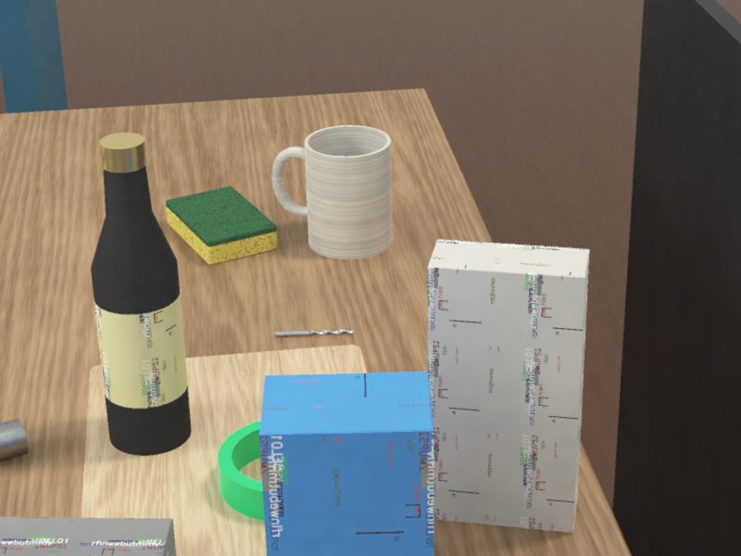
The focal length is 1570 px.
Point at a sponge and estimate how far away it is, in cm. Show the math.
Location: (221, 225)
Edges: (179, 234), (264, 216)
Span in the image = √((264 - 179)² + (234 - 216)²) = 87 px
Physical span ≈ 8.0 cm
Distance from the camera = focal length × physical span / span in the image = 1570 × 8.0 / 87 = 144.4 cm
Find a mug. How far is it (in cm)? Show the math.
Location: (343, 190)
Edges: (331, 127), (333, 258)
Span in the image = √((333 - 331)² + (258 - 127)²) = 131 px
Physical span ≈ 12.1 cm
Distance from the camera = focal length × physical span / span in the image = 1570 × 12.1 / 131 = 145.0 cm
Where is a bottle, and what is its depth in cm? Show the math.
Location: (138, 310)
Edges: (121, 132), (151, 454)
Span in the image = √((151 - 121)² + (454 - 132)²) = 323 px
Physical span ≈ 23.6 cm
Distance from the camera = focal length × physical span / span in the image = 1570 × 23.6 / 323 = 114.7 cm
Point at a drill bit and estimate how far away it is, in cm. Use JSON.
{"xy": [311, 333], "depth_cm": 128.2}
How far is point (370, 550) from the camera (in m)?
0.884
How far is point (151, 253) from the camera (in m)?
1.070
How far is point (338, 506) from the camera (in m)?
0.870
